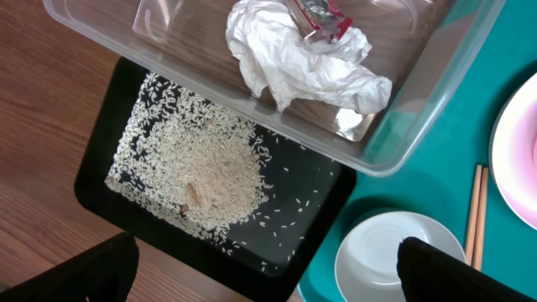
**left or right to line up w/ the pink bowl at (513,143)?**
right

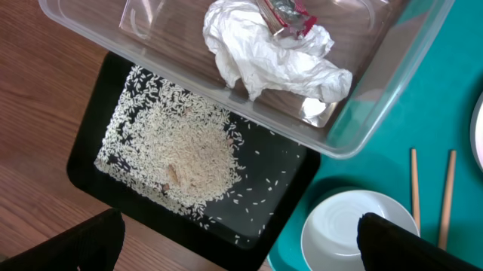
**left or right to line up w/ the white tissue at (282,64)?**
right

